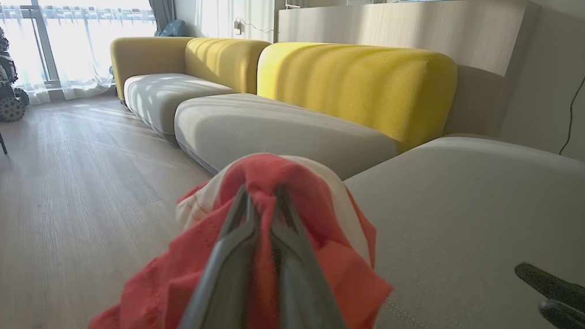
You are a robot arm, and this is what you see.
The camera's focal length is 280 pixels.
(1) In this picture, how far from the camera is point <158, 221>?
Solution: 1.13 m
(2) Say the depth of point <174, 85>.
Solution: 1.95 m
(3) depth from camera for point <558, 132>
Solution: 1.36 m
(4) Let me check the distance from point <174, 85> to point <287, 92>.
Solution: 0.87 m
